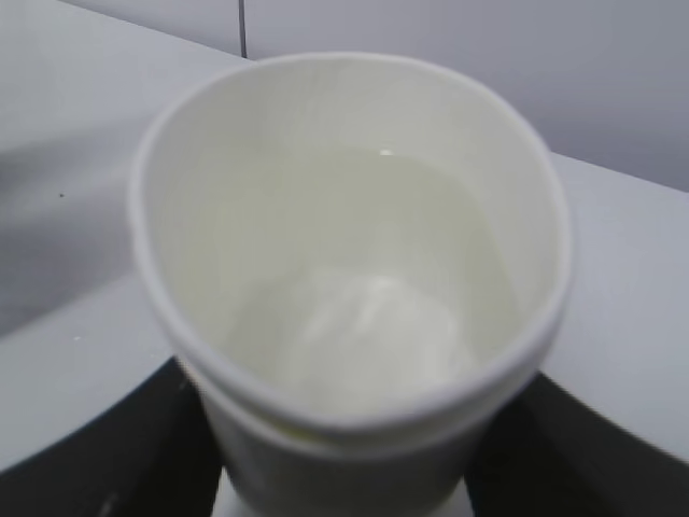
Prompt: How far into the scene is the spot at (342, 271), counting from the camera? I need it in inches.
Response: 5.4 in

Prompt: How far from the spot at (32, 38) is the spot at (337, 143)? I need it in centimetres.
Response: 48.0 cm

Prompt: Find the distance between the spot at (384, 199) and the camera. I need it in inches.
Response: 4.9 in

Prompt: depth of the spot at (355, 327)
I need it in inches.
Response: 5.6 in

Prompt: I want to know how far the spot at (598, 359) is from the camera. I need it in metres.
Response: 0.173 m

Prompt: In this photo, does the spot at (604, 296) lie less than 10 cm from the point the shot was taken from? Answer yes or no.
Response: no

